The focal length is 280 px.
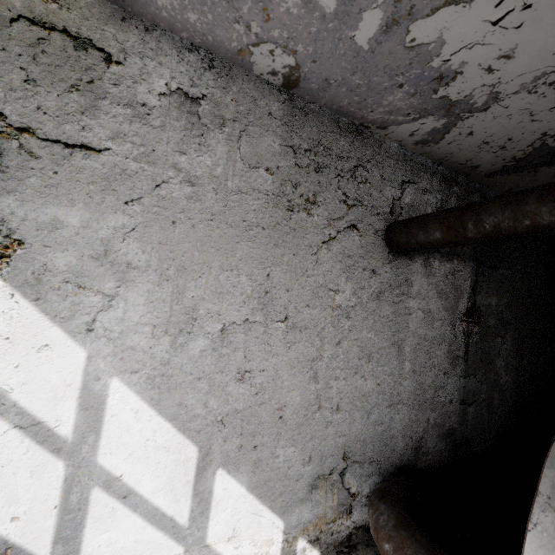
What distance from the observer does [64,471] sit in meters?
2.93

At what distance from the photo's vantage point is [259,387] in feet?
12.7

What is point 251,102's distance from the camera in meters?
3.93

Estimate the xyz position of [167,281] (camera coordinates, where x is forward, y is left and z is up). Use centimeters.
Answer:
(340, 135, -5)

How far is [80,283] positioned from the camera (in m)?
3.02

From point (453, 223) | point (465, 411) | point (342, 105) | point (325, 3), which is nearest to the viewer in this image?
point (325, 3)

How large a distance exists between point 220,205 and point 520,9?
372 cm

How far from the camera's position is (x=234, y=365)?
147 inches

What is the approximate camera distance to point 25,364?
281cm

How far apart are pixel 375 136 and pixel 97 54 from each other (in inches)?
165

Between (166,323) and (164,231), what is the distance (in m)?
1.13

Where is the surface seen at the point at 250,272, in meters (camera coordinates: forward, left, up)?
(3.86, 0.38, 0.07)

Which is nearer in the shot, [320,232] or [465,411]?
[320,232]

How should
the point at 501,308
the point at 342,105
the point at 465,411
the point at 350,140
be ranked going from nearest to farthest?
the point at 342,105
the point at 350,140
the point at 465,411
the point at 501,308

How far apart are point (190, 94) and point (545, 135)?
5.48 meters

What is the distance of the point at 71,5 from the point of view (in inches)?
120

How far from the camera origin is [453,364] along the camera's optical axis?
571 cm

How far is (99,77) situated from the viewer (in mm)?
3143

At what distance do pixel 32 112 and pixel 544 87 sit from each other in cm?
607

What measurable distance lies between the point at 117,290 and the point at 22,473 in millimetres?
2004

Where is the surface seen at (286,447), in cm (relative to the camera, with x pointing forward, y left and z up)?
(404, -13, -247)

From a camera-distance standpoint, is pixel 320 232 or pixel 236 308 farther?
pixel 320 232

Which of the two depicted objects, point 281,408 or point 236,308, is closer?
point 236,308
